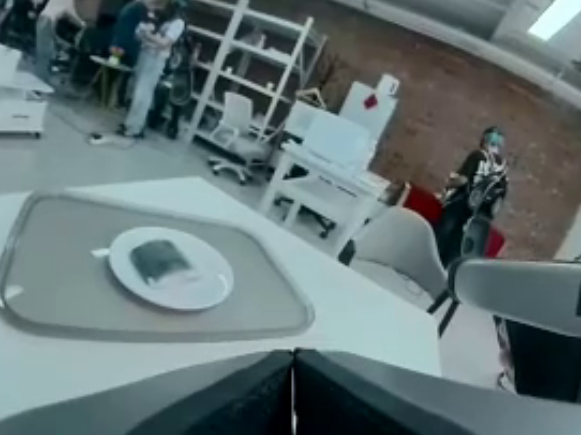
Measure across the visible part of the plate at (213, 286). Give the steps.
Physical size ≈ 15.6 cm
Edge pixels: (109, 249), (231, 289)
Size in the image = √((231 − 109)² + (289 − 249)²) = 128 px
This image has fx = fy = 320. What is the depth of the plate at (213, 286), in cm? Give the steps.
Distance = focal length × physical size / size in the image = 320 × 15.6 / 128 = 39.0 cm
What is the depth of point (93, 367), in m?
0.223
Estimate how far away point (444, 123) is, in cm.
370.7
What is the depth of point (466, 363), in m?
2.008
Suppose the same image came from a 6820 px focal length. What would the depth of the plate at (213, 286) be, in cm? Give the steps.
Distance = focal length × physical size / size in the image = 6820 × 15.6 / 128 = 831.2 cm
